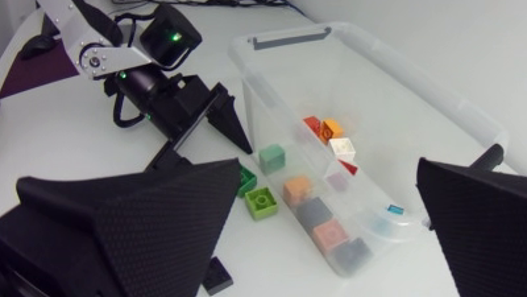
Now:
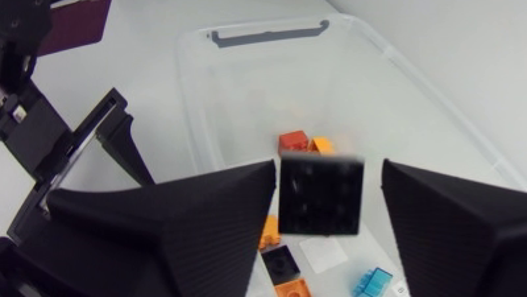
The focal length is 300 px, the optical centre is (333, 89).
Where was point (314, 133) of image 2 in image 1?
[325, 117]
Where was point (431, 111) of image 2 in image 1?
[412, 79]
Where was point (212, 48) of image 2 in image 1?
[252, 50]
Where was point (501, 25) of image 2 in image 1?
[459, 21]
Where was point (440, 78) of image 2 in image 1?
[416, 71]
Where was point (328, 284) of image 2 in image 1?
[354, 226]
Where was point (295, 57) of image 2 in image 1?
[309, 56]
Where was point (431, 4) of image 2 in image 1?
[402, 12]
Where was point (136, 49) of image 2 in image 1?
hidden
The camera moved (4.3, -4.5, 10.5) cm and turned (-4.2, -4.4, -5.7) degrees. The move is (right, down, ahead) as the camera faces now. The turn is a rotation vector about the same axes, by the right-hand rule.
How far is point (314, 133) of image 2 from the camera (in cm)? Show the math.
In image 1: (325, 117)
Lens distortion: small
With the camera's turn undone = (325, 117) rotated by (4.2, 4.4, 5.7) degrees = (346, 95)
Shift in y = 95 - 133 = -38 px
Pixels from centre = 95 - 89 = 6 px
Depth = (focal length * move down - pixels from centre * move ahead) / shift = (300 * (-4.5) - 6 * 10.5) / (-38) = (-1350 - 63) / (-38) = -1413 / (-38) = 37.2 cm
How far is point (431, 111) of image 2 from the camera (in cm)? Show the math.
In image 1: (412, 79)
Lens distortion: small
With the camera's turn undone = (412, 79) rotated by (4.2, 4.4, 5.7) degrees = (439, 66)
Shift in y = 66 - 111 = -45 px
Pixels from centre = 66 - 89 = -23 px
Depth = (focal length * move down - pixels from centre * move ahead) / shift = (300 * (-4.5) - (-23) * 10.5) / (-45) = (-1350 - (-241.5)) / (-45) = -1108.5 / (-45) = 24.6 cm
